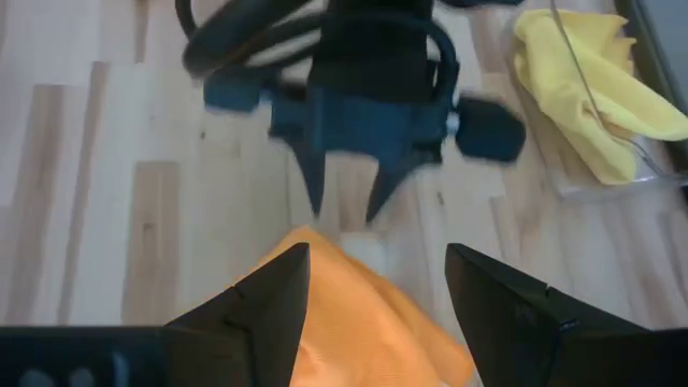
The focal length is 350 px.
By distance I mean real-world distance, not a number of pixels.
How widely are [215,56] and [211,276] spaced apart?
0.180 metres

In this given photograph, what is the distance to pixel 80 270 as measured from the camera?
0.271 meters

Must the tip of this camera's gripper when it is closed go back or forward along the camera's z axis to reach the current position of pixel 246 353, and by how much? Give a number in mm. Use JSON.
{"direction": "back", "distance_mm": 52}

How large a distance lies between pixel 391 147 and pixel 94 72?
0.315 m

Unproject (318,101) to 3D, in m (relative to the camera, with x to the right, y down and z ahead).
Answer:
(-0.011, -0.040, 0.146)

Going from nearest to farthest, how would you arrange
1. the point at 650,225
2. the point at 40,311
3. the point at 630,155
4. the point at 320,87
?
the point at 320,87 < the point at 40,311 < the point at 630,155 < the point at 650,225

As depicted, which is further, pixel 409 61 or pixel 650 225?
pixel 650 225

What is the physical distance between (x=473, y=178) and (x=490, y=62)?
0.493ft

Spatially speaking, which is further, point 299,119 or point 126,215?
point 126,215

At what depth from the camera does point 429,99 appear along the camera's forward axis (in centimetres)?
14.1

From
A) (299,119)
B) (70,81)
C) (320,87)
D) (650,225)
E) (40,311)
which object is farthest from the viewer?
(650,225)

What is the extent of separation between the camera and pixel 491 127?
191 millimetres

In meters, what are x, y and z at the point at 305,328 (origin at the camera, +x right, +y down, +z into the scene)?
(-0.030, 0.100, 0.263)

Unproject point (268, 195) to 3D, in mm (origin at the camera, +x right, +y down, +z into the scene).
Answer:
(-70, -1, 314)

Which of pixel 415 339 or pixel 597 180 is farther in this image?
pixel 597 180

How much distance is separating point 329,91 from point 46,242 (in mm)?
275

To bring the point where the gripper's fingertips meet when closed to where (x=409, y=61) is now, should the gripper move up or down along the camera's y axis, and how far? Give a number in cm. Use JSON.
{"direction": "up", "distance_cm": 7.9}

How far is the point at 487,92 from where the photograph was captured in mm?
389

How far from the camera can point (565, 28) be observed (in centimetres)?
38.5

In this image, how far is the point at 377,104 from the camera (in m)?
0.140

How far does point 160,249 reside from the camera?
28.6cm

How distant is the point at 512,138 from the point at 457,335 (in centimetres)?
19.4

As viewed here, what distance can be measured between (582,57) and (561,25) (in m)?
0.050

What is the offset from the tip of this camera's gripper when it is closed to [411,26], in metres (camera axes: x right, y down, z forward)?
(0.021, -0.100, 0.058)

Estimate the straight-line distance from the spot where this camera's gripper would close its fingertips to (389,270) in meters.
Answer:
0.212

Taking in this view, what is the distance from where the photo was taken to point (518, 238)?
1.132ft

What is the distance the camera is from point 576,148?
0.373 metres
